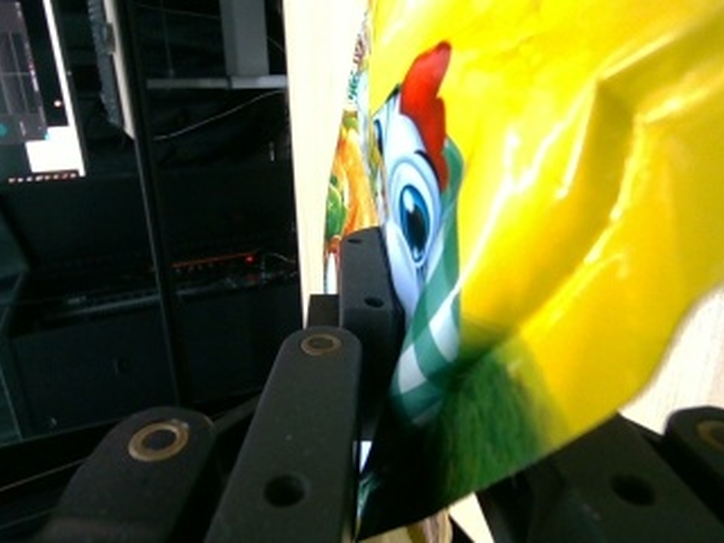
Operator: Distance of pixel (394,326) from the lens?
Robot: about 0.092 meters
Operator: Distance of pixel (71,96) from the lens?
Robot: about 1.433 meters
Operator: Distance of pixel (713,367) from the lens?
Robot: about 0.195 meters
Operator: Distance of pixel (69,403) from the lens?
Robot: about 1.559 meters
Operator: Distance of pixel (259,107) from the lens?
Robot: about 1.891 meters
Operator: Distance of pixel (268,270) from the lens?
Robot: about 2.008 meters
